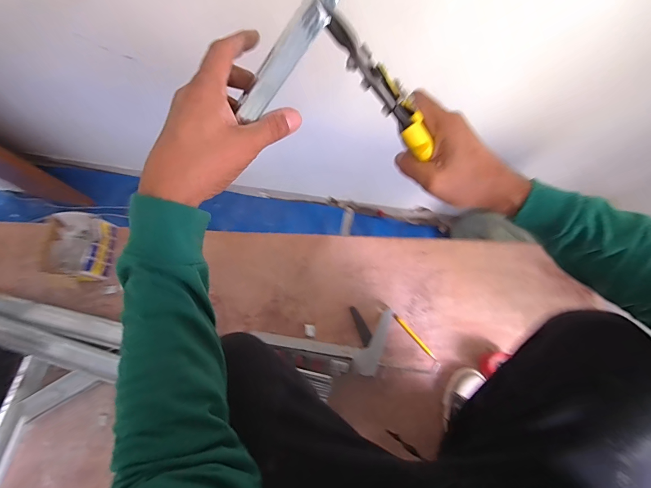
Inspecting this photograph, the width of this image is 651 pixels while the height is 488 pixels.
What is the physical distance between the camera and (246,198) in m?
1.57

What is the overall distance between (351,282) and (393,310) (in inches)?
4.37

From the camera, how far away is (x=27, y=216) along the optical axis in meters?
1.62

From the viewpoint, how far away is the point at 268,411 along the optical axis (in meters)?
0.39

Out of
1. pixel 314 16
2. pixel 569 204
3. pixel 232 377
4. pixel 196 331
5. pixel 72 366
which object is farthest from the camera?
pixel 72 366

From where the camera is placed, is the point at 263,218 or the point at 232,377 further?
the point at 263,218

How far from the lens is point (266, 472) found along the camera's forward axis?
1.168ft

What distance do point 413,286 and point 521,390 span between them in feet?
1.26

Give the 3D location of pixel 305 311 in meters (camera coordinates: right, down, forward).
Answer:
(-0.044, 0.152, 0.763)

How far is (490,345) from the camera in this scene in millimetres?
721

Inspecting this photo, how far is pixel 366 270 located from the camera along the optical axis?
78.5 centimetres

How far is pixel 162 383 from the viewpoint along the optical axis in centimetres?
27.3

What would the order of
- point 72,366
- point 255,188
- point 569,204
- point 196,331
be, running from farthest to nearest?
point 255,188 → point 72,366 → point 569,204 → point 196,331

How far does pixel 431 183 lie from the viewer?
35.5 centimetres

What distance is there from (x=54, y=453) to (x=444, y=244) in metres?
0.93

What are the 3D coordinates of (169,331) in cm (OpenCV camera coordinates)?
(-13.0, 7.3, 28.2)

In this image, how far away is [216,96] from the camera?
0.925 ft

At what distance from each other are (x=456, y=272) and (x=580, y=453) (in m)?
0.46

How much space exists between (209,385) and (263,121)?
242 mm

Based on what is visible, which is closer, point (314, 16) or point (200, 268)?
point (314, 16)

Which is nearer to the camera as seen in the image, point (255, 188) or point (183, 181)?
point (183, 181)

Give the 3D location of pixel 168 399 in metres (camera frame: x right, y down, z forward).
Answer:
(-0.126, 0.124, 0.273)

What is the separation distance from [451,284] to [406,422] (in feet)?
1.02
